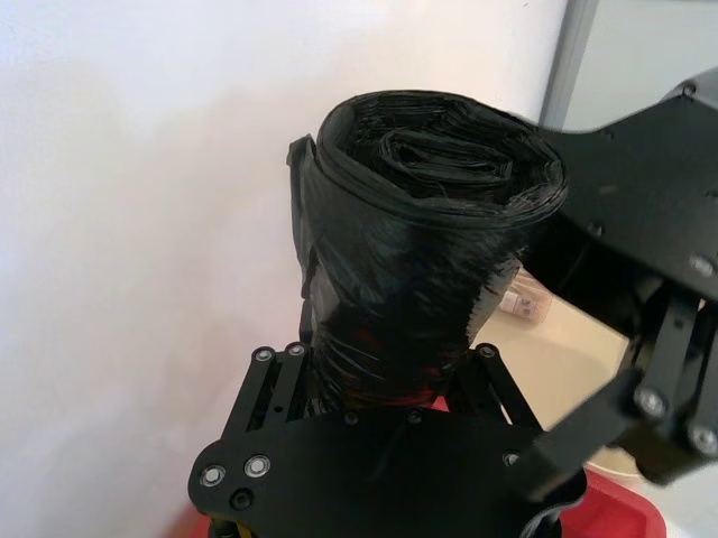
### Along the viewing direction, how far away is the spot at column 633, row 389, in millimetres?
approx. 84 mm

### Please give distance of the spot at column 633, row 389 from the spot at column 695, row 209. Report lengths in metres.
approx. 0.06 m

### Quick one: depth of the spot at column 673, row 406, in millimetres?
approx. 86 mm

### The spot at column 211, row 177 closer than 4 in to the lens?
nope

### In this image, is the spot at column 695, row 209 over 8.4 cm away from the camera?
yep

